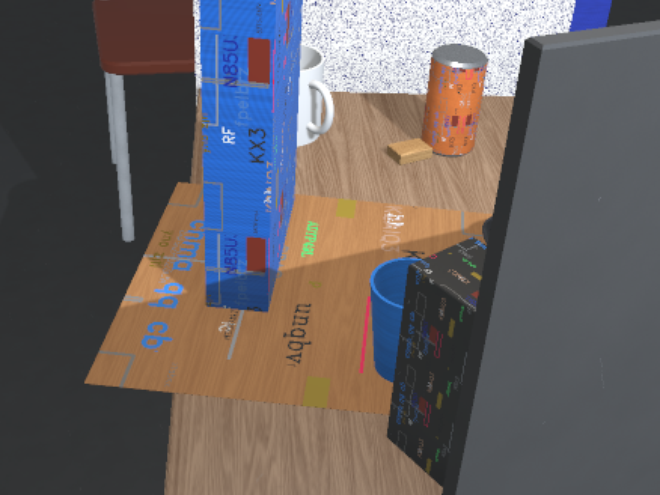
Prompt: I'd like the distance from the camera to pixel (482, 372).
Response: Its depth is about 315 mm.

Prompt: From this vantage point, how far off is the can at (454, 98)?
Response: About 1080 mm from the camera.

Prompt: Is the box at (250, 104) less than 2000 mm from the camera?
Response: Yes.

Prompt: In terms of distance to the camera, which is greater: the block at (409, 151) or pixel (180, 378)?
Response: The block at (409, 151) is farther.

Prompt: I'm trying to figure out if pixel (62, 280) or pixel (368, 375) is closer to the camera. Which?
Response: Looks like pixel (368, 375).

